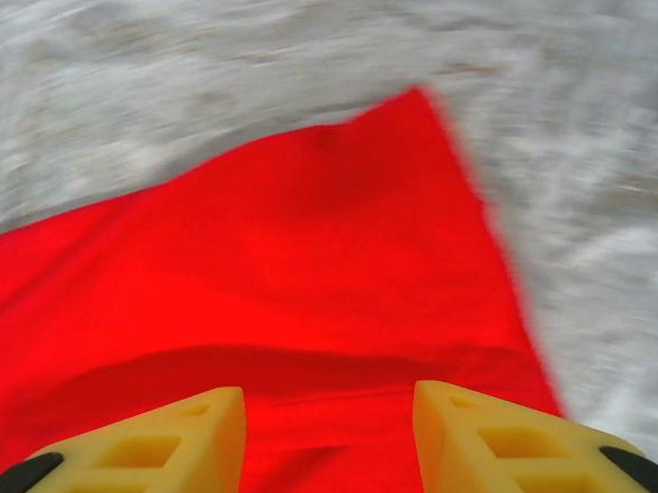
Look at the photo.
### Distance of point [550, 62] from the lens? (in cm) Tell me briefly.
18.0 centimetres from the camera.

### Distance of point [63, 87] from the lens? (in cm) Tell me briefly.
17.6 centimetres from the camera.

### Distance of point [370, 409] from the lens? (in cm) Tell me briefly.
17.5 centimetres from the camera.

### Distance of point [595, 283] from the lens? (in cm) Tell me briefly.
18.2 centimetres from the camera.

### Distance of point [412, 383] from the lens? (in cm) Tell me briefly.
17.6 centimetres from the camera.

